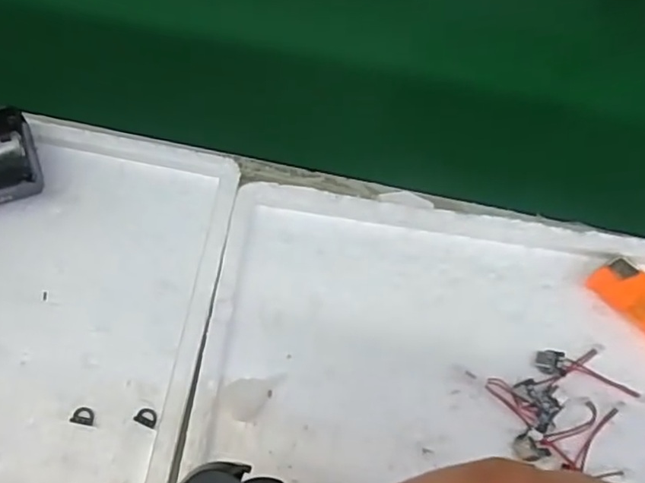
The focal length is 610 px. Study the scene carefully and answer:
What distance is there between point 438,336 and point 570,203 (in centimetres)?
35.7

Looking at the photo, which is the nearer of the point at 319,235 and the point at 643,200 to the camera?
the point at 319,235

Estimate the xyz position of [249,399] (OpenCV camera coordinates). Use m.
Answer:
(-0.036, 0.076, 0.286)

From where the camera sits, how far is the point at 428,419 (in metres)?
0.297

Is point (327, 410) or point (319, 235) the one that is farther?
point (319, 235)

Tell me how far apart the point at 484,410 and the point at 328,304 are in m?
0.089

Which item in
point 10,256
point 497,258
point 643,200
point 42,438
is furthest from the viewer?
point 643,200

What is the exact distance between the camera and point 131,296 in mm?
300

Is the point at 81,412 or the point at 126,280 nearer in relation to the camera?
the point at 81,412

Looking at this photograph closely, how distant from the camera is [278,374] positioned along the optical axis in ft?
0.968

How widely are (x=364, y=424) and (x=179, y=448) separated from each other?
0.291 ft

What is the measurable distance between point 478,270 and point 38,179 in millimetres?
238

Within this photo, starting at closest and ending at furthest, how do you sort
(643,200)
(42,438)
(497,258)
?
1. (42,438)
2. (497,258)
3. (643,200)

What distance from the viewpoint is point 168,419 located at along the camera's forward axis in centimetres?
27.4

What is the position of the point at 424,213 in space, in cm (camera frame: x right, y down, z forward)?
(5.1, -1.5, 33.3)

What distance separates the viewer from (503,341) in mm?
316

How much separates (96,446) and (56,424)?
0.023 m

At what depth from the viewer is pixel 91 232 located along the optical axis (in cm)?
31.1

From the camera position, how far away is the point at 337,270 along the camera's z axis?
1.049 ft

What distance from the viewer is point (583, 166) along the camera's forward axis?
1.985 feet

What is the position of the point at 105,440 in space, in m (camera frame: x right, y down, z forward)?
(-0.103, 0.094, 0.270)

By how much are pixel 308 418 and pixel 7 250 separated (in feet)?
0.582

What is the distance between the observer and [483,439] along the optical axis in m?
0.297
